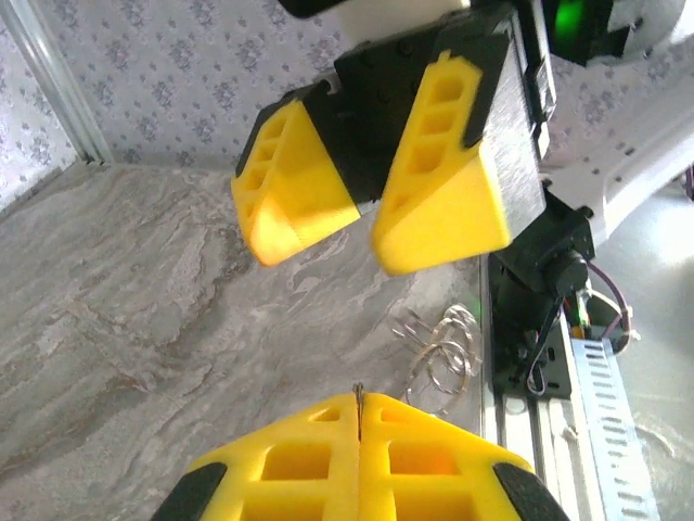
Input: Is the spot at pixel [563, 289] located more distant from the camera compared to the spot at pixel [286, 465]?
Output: Yes.
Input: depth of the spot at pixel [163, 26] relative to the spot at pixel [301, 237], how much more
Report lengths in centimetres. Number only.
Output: 49.0
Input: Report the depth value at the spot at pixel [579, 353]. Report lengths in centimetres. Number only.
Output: 42.9
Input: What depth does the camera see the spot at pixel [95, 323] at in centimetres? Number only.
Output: 48.7
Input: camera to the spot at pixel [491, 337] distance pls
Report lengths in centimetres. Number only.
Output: 44.4
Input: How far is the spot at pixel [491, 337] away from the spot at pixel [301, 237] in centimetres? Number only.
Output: 33.8
